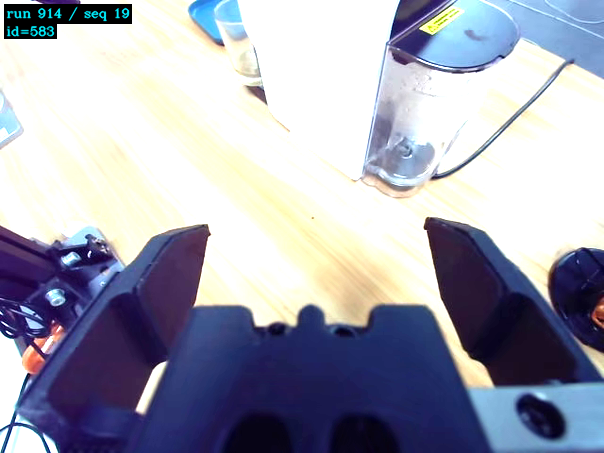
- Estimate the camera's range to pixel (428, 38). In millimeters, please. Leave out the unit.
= 205
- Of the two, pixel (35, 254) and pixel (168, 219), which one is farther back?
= pixel (168, 219)
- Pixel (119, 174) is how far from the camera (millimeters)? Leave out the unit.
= 382
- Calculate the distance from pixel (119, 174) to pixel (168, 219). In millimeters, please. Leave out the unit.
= 113
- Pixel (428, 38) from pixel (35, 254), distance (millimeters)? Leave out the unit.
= 386
